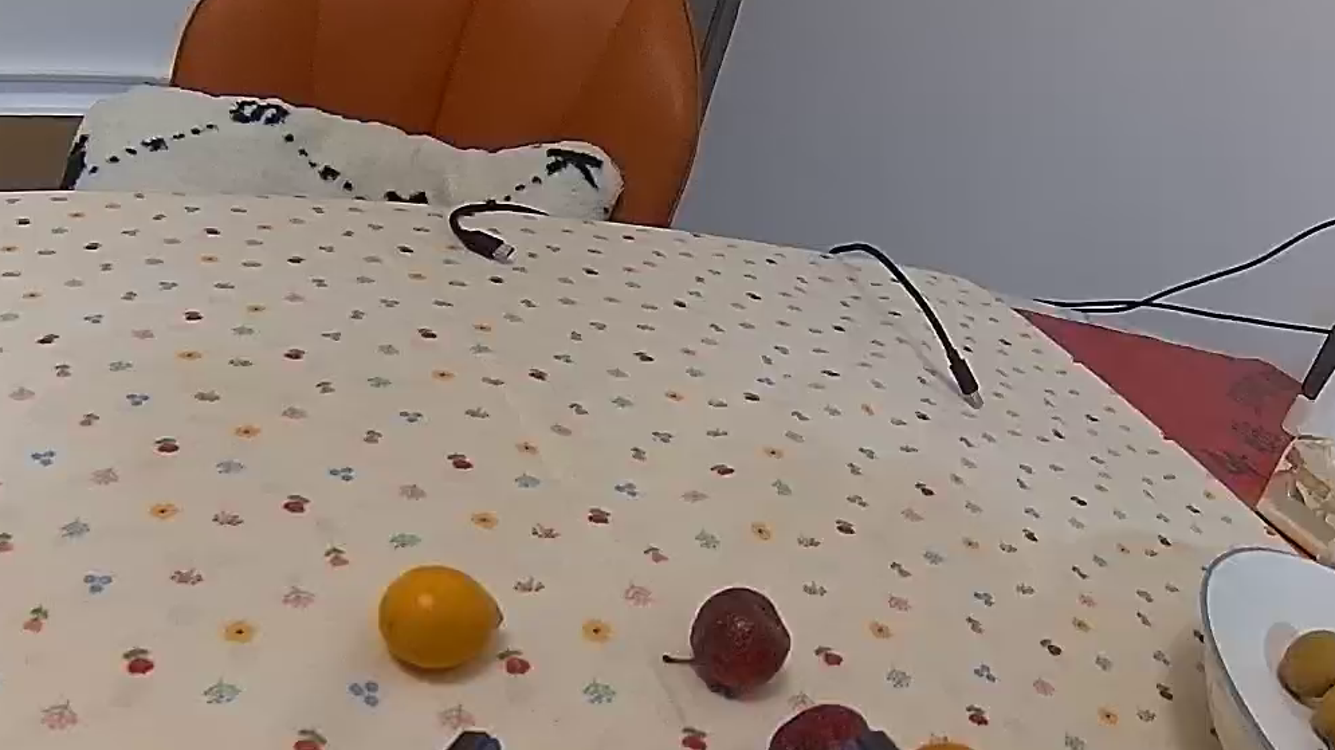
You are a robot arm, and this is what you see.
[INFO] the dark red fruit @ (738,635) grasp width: 24 millimeters.
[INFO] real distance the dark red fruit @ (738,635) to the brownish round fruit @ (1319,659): 229 millimeters.
